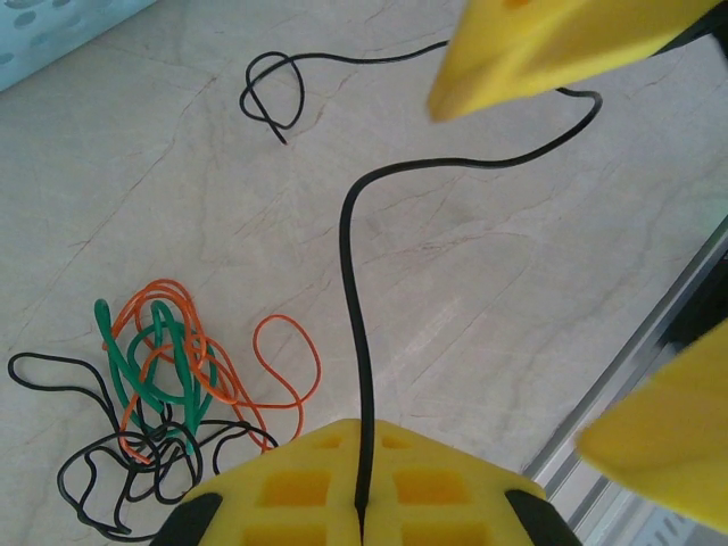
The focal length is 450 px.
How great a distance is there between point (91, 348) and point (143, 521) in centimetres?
8.2

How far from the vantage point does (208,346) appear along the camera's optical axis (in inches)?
8.17

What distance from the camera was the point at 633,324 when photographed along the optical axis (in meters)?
0.297

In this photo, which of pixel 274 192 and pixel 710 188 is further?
pixel 710 188

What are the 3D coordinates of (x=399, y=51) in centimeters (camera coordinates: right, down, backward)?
(2.3, -12.3, -24.6)

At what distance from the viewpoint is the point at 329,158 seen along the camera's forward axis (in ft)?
0.760

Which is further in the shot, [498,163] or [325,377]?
[498,163]

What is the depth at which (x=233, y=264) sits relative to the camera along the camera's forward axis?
21.5 cm

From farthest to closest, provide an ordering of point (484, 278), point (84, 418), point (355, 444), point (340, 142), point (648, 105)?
point (648, 105)
point (484, 278)
point (340, 142)
point (84, 418)
point (355, 444)

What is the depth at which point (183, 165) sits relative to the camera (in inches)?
8.21

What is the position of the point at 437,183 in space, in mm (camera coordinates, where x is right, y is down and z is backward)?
(45, -51, -252)

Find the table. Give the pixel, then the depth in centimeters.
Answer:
(489, 296), 26.1 centimeters

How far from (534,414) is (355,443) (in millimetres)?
227

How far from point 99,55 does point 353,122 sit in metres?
0.121

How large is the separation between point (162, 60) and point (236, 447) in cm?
18.6

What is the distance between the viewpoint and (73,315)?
7.59 inches

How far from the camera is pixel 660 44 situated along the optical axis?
8.6 cm

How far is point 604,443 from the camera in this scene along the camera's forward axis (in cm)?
6.2
